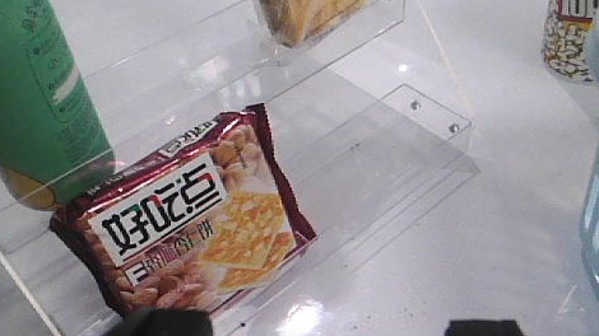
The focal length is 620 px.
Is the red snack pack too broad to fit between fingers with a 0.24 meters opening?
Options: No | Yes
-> No
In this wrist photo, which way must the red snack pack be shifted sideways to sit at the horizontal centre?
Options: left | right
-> right
